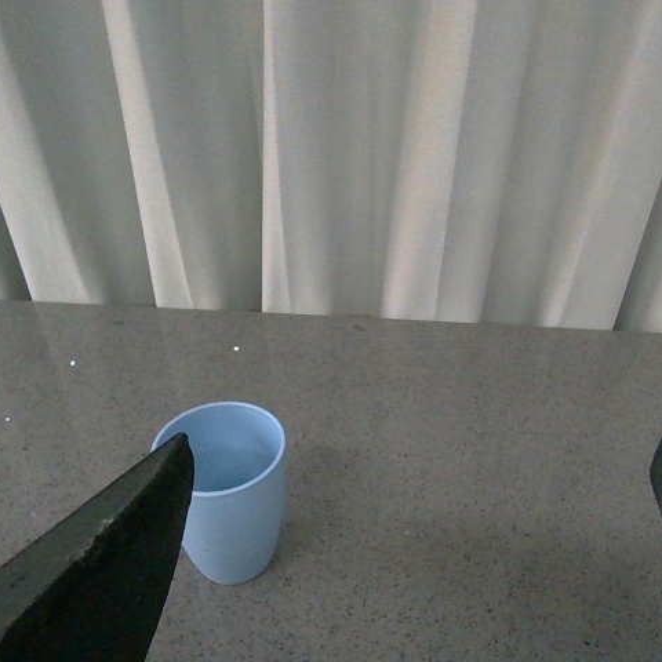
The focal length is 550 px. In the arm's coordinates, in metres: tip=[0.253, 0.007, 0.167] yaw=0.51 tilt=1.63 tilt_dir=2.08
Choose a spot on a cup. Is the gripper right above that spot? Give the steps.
Cup: pixel (236, 440)
Going straight down, the gripper lands: below the image
Error right in the image ≈ -0.092 m
Error up in the image ≈ 0.226 m
Image right, in the arm's axes = (cos(yaw), sin(yaw)) = (cos(0.51), sin(0.51)) = (0.873, 0.488)
Image up, in the arm's axes = (-sin(yaw), cos(yaw)) = (-0.488, 0.873)
Move = error right * image right + error up * image up = -0.092 * (0.873, 0.488) + 0.226 * (-0.488, 0.873) = (-0.191, 0.152) m
New position = tip + move = (0.253, 0.007) + (-0.191, 0.152) = (0.062, 0.159) m
Distance to move = sqrt((-0.191)^2 + 0.152^2) = 0.244 m
Lined up (within 0.02 m)? 0.244 >= 0.02, so no
